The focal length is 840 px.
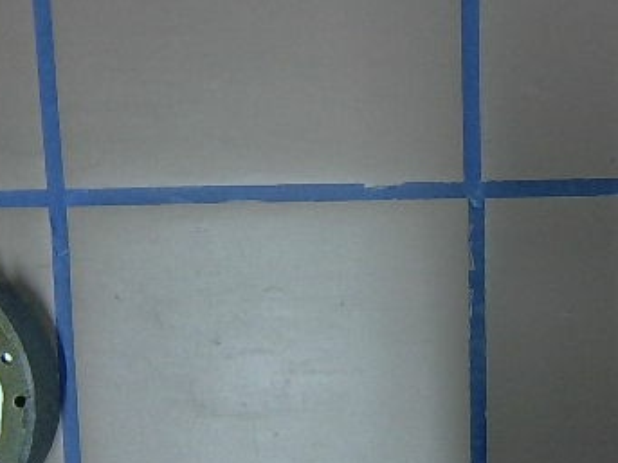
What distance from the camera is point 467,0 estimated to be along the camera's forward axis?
45.8 cm

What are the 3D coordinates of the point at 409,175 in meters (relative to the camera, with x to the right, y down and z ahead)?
(0.057, -0.032, 0.473)

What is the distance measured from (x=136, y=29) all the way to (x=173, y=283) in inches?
5.59

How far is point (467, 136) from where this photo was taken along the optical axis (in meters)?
0.467

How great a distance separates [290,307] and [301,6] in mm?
168

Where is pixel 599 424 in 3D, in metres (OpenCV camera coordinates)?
(0.169, 0.113, 0.474)

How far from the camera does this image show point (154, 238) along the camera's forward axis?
495mm

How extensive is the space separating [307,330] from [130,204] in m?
0.122

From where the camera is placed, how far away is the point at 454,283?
0.476 meters

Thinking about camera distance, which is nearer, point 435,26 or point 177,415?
point 435,26

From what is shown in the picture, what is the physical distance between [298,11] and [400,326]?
0.606ft

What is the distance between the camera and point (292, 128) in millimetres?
479

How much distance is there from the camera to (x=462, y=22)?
459 mm

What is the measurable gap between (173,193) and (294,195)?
0.068 meters

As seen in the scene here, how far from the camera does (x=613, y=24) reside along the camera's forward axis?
1.475ft

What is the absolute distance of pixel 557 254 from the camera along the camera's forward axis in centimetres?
46.7

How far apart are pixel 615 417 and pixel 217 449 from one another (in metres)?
0.235

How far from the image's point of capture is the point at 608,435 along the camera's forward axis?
1.556ft

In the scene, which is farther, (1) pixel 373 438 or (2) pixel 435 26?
(1) pixel 373 438

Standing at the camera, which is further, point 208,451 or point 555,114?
point 208,451

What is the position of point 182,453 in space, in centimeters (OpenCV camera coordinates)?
(-7.4, 13.1, 50.7)
